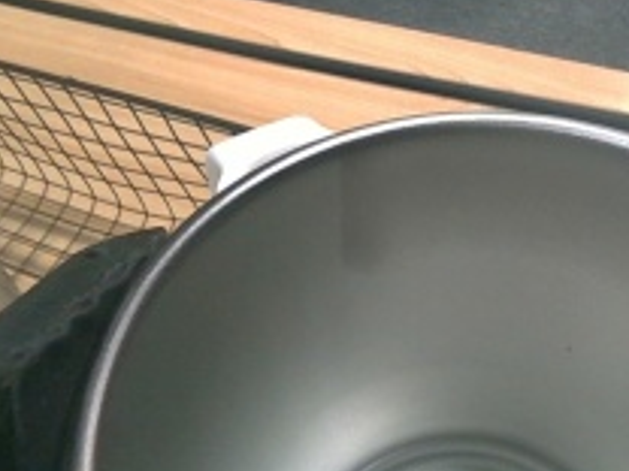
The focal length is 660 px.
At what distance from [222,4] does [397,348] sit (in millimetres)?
334

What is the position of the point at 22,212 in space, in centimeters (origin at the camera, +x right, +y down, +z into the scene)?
(-12.3, -1.0, 30.3)

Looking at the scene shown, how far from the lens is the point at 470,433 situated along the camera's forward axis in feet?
0.34

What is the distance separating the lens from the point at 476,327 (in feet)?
0.31

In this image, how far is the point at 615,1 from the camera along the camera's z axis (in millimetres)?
1363

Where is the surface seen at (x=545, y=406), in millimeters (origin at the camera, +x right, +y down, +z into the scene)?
(35, 26, 96)

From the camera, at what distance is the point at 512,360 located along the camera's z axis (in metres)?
0.10

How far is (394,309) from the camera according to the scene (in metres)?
0.10

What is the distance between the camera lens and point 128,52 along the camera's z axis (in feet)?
1.21

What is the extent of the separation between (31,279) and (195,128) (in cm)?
9.7

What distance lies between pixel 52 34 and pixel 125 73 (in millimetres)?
64

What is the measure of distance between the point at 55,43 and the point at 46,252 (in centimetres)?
15.2

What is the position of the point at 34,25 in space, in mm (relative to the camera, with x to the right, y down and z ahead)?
(-157, -120, 397)

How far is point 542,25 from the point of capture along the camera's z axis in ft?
4.42

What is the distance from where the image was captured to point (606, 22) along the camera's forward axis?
4.336 feet

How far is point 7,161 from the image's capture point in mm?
326
